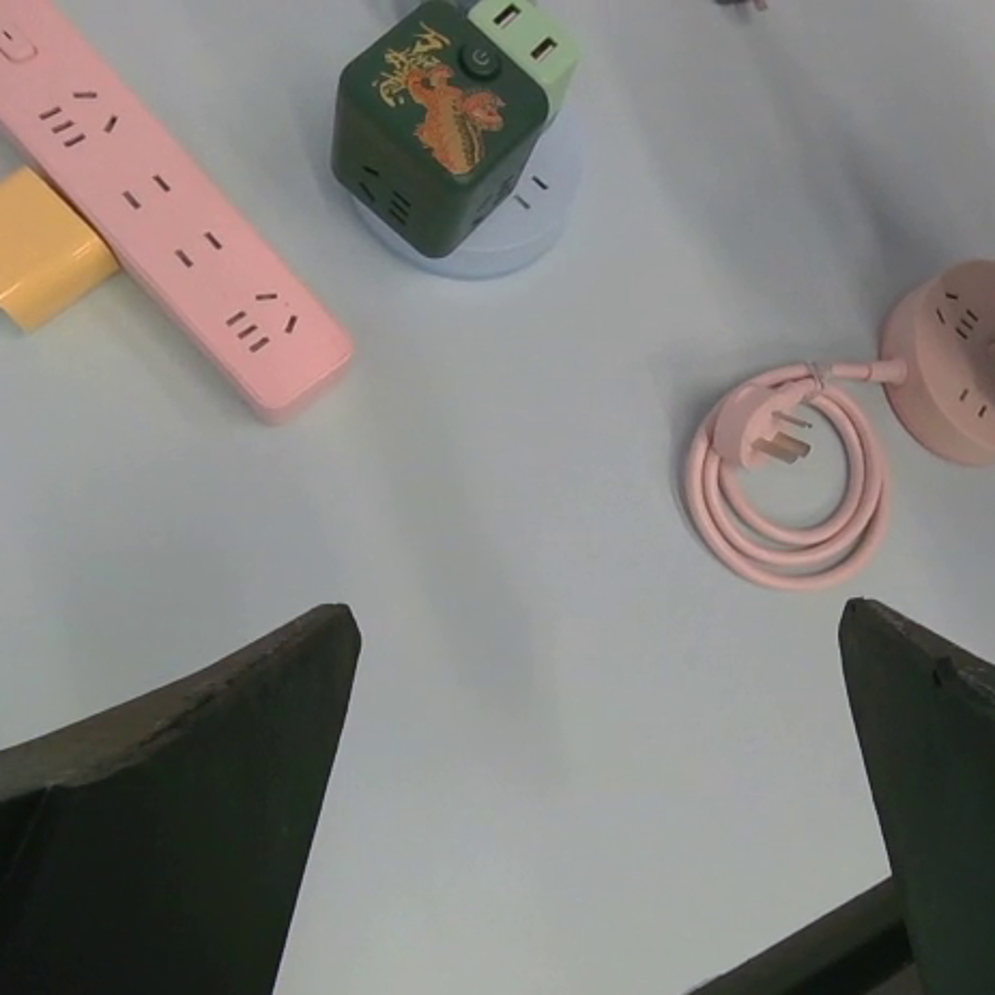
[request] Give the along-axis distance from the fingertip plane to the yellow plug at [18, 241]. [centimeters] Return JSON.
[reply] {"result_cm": 18.3}
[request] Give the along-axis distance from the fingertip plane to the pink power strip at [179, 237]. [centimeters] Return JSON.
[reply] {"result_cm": 19.6}
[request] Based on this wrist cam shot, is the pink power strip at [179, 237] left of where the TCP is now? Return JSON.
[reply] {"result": true}
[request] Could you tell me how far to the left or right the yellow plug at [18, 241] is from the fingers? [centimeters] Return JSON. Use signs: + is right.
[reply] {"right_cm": -20.5}
